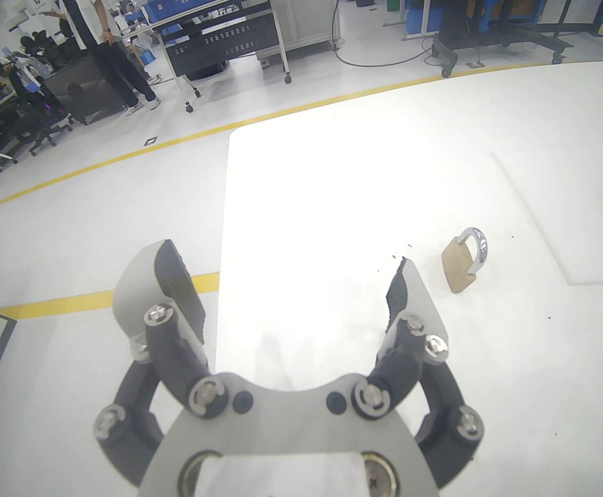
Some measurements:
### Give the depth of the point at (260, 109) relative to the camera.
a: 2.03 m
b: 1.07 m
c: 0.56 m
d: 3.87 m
a

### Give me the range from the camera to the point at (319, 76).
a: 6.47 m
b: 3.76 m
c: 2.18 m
c

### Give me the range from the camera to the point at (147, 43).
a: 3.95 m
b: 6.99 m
a

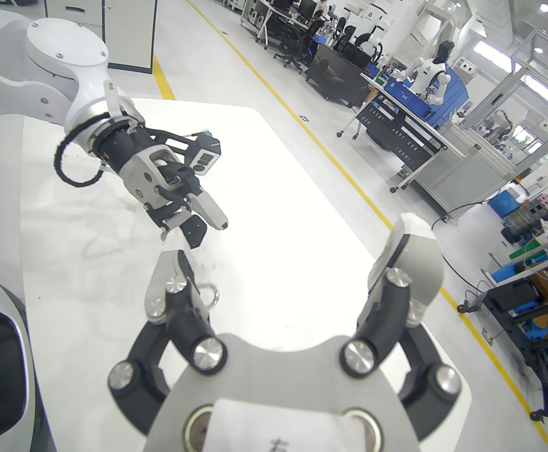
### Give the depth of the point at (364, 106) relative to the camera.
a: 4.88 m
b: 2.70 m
b

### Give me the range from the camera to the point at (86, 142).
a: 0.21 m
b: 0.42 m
a

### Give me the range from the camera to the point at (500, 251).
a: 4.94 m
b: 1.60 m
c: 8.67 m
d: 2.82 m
d

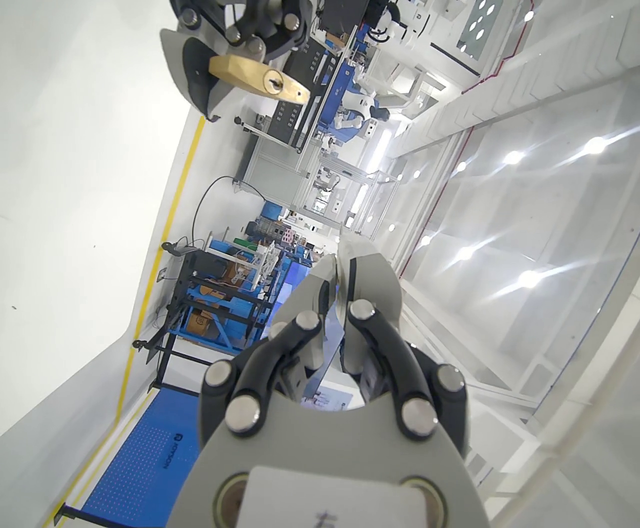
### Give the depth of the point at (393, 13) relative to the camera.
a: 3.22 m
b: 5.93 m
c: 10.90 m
a

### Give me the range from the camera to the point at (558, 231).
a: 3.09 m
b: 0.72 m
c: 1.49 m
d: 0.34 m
a

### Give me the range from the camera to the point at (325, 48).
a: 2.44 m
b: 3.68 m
a

